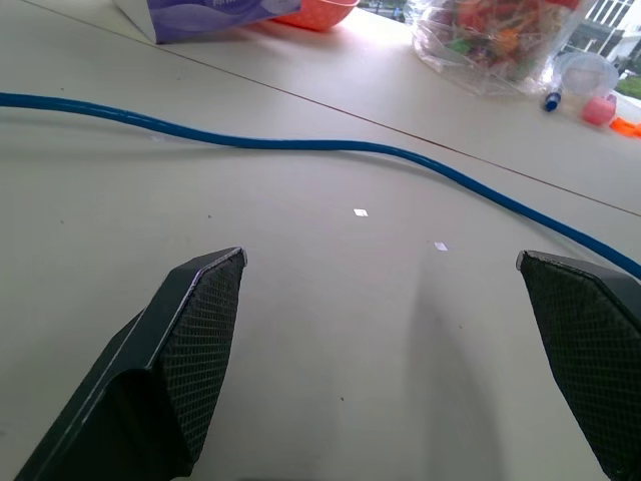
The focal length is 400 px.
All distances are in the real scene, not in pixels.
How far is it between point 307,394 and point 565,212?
0.684 feet

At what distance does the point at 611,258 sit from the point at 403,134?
0.132 meters

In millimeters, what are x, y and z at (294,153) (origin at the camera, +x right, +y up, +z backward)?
(-10, 42, -193)

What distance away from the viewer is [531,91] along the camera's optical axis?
0.435 metres

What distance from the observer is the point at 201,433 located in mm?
71

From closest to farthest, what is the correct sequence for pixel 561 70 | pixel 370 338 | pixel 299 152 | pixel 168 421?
1. pixel 168 421
2. pixel 370 338
3. pixel 299 152
4. pixel 561 70

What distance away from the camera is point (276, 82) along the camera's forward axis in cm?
26.1

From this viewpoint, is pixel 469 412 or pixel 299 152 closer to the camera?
pixel 469 412

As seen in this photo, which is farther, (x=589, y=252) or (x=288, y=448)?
(x=589, y=252)

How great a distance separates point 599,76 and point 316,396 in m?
0.508

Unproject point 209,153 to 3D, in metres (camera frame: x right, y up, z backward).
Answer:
(-0.045, 0.037, -0.169)

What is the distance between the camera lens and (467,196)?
217 mm

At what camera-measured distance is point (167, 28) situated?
250mm

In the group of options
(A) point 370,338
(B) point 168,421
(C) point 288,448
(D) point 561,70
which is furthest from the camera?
(D) point 561,70

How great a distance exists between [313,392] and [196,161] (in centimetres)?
10.5

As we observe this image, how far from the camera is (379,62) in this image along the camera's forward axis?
388 millimetres

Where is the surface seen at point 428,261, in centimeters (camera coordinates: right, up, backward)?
(4.5, -0.9, -15.8)

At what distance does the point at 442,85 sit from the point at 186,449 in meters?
0.406

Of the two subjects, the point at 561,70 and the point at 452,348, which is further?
the point at 561,70

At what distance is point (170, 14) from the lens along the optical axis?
243 millimetres

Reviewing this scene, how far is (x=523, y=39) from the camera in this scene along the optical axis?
389 millimetres

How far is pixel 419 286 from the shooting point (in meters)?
0.146

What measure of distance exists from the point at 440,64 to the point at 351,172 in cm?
28.2
